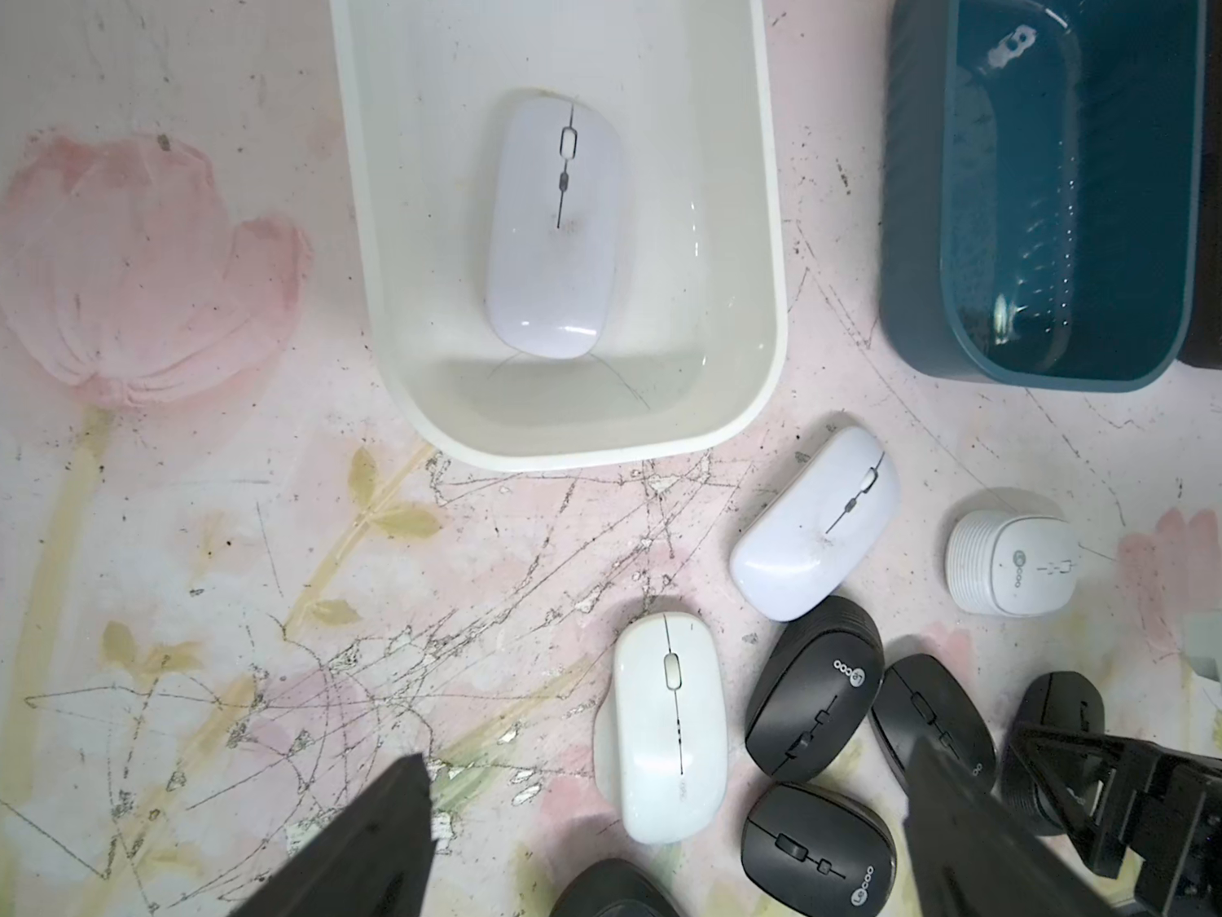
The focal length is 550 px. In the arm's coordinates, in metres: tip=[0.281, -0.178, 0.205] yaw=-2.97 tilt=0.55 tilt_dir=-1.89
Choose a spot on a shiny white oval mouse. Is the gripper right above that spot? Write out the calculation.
Shiny white oval mouse: at (805, 544)
Going straight down, the gripper lands at: (567, 586)
Error right in the picture ≈ 0.121 m
Error up in the picture ≈ 0.019 m
Picture right, in the arm's axes = (cos(yaw), sin(yaw)) = (cos(-2.97), sin(-2.97)) = (-0.985, -0.171)
Picture up, in the arm's axes = (-sin(yaw), cos(yaw)) = (0.171, -0.985)
Move = error right * picture right + error up * picture up = 0.121 * (-0.985, -0.171) + 0.019 * (0.171, -0.985) = (-0.116, -0.039) m
Target = tip + move = (0.281, -0.178) + (-0.116, -0.039) = (0.165, -0.217) m
Length of the move = sqrt((-0.116)^2 + (-0.039)^2) = 0.122 m
Lined up (within 0.02 m)? 0.122 >= 0.02, so no
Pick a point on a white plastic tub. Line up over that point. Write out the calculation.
White plastic tub: at (441, 63)
Going straight down, the gripper lands at: (567, 586)
Error right in the picture ≈ -0.058 m
Error up in the picture ≈ 0.231 m
Picture right, in the arm's axes = (cos(yaw), sin(yaw)) = (cos(-2.97), sin(-2.97)) = (-0.985, -0.171)
Picture up, in the arm's axes = (-sin(yaw), cos(yaw)) = (0.171, -0.985)
Move = error right * picture right + error up * picture up = -0.058 * (-0.985, -0.171) + 0.231 * (0.171, -0.985) = (0.097, -0.218) m
Target = tip + move = (0.281, -0.178) + (0.097, -0.218) = (0.378, -0.396) m
Length of the move = sqrt(0.097^2 + (-0.218)^2) = 0.239 m
Already lined up (within 0.02 m)? 0.239 >= 0.02, so no
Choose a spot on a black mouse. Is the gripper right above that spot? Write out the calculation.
Black mouse: at (815, 840)
Going straight down, the gripper lands at: (567, 586)
Error right in the picture ≈ 0.130 m
Error up in the picture ≈ -0.130 m
Picture right, in the arm's axes = (cos(yaw), sin(yaw)) = (cos(-2.97), sin(-2.97)) = (-0.985, -0.171)
Picture up, in the arm's axes = (-sin(yaw), cos(yaw)) = (0.171, -0.985)
Move = error right * picture right + error up * picture up = 0.130 * (-0.985, -0.171) + (-0.130) * (0.171, -0.985) = (-0.150, 0.106) m
Target = tip + move = (0.281, -0.178) + (-0.150, 0.106) = (0.131, -0.072) m
Length of the move = sqrt((-0.150)^2 + 0.106^2) = 0.184 m
Lined up (within 0.02 m)? 0.184 >= 0.02, so no
